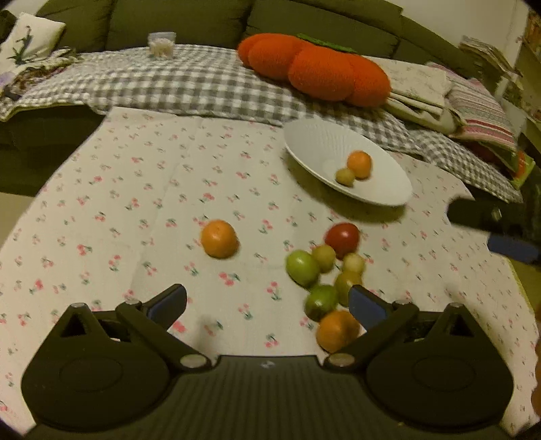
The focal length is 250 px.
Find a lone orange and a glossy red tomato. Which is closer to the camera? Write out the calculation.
Lone orange: at (219, 238), depth ≈ 22.8 cm
Glossy red tomato: at (342, 235), depth ≈ 25.1 cm
Compare the depths: 22.8 < 25.1
Closer: lone orange
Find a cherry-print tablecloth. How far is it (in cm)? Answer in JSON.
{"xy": [142, 202], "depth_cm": 26.3}
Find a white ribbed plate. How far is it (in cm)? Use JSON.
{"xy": [314, 145], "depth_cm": 38.6}
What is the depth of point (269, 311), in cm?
21.1
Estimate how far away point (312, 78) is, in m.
0.404
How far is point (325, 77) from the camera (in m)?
0.402
